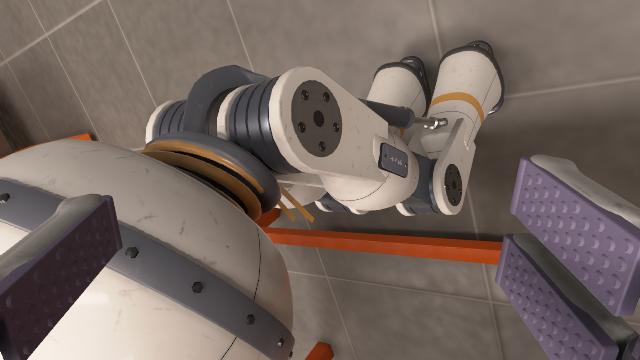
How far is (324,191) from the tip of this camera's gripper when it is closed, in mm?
558

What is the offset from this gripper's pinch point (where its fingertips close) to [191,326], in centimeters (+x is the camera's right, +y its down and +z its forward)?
(-7.3, 7.3, 11.4)

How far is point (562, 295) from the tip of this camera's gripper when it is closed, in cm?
7.0

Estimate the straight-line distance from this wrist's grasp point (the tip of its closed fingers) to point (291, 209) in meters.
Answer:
1.394

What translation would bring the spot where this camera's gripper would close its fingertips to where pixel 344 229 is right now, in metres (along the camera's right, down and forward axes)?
(0.085, 0.155, 1.279)

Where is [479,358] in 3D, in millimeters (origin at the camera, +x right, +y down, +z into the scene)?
(511, 572, 1333)

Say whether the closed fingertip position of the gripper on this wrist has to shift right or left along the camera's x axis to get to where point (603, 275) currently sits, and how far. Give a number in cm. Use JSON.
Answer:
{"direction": "right", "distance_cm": 6.2}

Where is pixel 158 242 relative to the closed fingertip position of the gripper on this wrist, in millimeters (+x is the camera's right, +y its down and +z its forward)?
(-93, 24, 115)

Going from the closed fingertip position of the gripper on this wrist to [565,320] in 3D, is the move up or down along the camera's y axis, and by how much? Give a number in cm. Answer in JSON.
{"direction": "down", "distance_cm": 2.1}

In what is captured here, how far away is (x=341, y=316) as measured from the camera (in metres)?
1.644

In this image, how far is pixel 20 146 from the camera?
2783mm

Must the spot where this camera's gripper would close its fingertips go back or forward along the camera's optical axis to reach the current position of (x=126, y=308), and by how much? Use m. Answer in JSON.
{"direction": "forward", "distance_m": 0.100}

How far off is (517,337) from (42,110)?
254.9 cm

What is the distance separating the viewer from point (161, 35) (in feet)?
4.854

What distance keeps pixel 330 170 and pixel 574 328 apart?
1.077 feet

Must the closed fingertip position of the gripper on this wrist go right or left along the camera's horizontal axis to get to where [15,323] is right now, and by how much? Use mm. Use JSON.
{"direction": "left", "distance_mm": 61}

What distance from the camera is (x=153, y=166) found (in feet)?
0.950

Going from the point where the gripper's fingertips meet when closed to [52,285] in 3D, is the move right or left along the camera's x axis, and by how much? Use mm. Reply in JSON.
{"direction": "left", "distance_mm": 61}

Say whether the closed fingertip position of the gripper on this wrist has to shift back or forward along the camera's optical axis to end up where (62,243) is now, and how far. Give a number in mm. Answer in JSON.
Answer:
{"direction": "back", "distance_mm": 28}

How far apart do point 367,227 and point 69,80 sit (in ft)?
5.366
